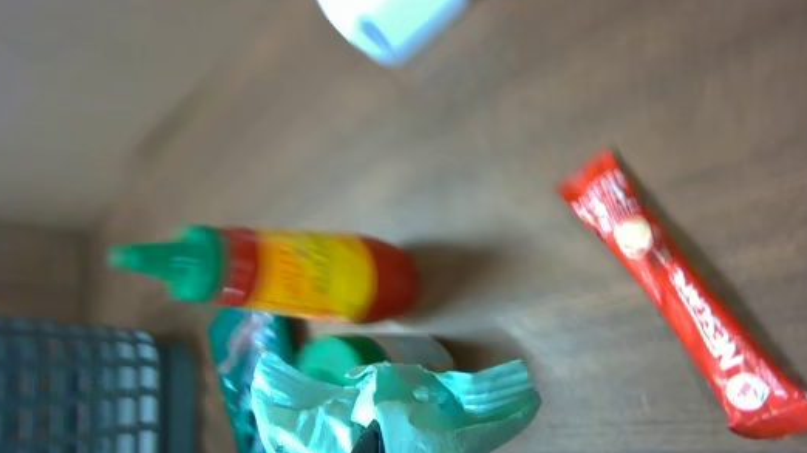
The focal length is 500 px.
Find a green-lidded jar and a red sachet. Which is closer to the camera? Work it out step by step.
Green-lidded jar: at (333, 356), depth ≈ 27.9 cm
Red sachet: at (773, 412), depth ≈ 20.3 cm
Depths: 20.3 < 27.9
Answer: red sachet
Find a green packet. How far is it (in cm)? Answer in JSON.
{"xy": [248, 334], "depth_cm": 45.4}
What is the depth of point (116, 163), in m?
0.749
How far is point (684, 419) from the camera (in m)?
0.235
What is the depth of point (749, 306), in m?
0.221
